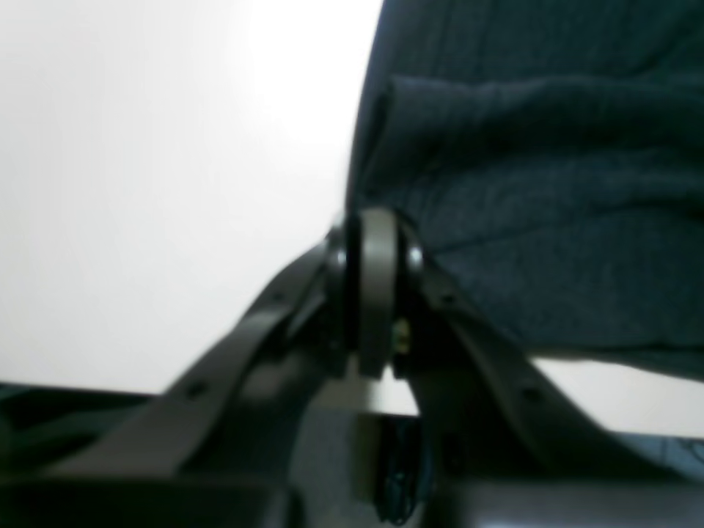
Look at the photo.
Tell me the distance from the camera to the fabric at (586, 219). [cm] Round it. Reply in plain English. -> I'd estimate 14 cm.
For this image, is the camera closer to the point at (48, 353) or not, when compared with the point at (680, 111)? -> yes
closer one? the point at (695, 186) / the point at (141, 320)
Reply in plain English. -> Should be the point at (141, 320).
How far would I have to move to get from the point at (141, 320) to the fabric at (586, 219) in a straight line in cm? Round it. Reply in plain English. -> My estimate is 15 cm.
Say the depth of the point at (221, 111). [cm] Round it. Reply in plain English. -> Looks like 12 cm.
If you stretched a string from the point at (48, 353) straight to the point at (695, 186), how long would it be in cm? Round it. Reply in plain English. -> roughly 23 cm
